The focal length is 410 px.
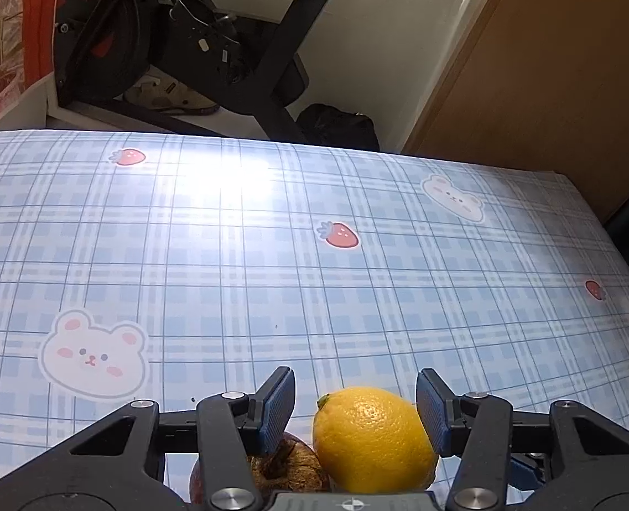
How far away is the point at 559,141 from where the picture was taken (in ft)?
1.477

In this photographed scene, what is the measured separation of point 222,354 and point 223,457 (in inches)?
6.13

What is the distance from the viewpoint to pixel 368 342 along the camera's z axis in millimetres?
248

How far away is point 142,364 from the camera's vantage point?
20.5cm

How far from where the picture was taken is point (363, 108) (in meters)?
1.153

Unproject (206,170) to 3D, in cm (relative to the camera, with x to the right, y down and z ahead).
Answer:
(-8.5, -6.7, 31.0)

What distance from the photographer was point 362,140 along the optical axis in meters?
1.118

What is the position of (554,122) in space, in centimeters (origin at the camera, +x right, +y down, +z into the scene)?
(29.5, -17.2, 43.4)

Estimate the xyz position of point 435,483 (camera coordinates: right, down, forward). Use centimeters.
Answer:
(6.5, 12.5, 19.5)

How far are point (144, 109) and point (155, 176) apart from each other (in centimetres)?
90.9

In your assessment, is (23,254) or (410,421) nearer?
(410,421)

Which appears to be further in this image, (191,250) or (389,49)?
(389,49)

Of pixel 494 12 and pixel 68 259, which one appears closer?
pixel 68 259

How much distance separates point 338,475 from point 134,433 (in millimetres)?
113

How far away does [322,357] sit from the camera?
0.234 meters

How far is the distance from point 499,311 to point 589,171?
0.329m

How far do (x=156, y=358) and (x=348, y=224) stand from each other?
0.169 meters

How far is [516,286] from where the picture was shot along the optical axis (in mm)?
311

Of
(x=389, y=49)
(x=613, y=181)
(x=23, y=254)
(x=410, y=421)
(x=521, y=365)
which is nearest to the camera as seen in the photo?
(x=410, y=421)

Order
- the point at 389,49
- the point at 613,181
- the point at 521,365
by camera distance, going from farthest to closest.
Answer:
the point at 389,49 > the point at 613,181 > the point at 521,365

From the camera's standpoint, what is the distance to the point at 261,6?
0.990m

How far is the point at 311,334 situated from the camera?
0.243 meters

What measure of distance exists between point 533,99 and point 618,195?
20.3cm
